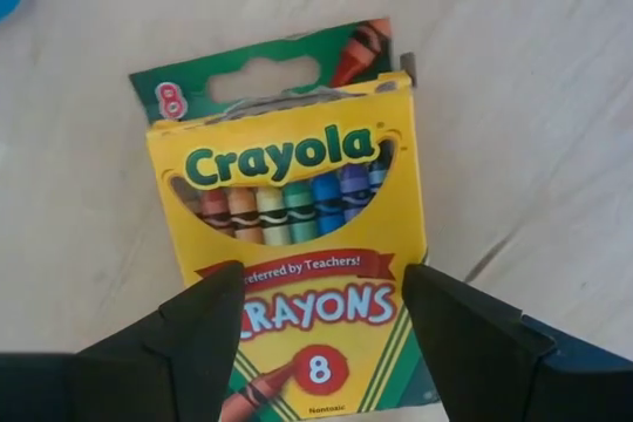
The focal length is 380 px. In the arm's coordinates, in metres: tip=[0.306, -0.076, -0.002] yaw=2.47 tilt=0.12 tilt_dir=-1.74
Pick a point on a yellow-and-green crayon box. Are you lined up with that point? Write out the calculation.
Yellow-and-green crayon box: pixel (301, 209)
Where the gripper would land: (325, 280)
Error right in the image ≈ -0.007 m
Error up in the image ≈ 0.022 m
Image right, in the arm's axes = (cos(yaw), sin(yaw)) = (cos(2.47), sin(2.47)) = (-0.783, 0.622)
Image up, in the arm's axes = (-sin(yaw), cos(yaw)) = (-0.622, -0.783)
Move = error right · image right + error up · image up = -0.007 · (-0.783, 0.622) + 0.022 · (-0.622, -0.783) = (-0.008, -0.022) m
Target = tip + move = (0.306, -0.076) + (-0.008, -0.022) = (0.298, -0.098) m
Distance to move = √((-0.008)² + (-0.022)²) = 0.023 m
Lined up (within 0.02 m)? 0.023 ≥ 0.02, so no
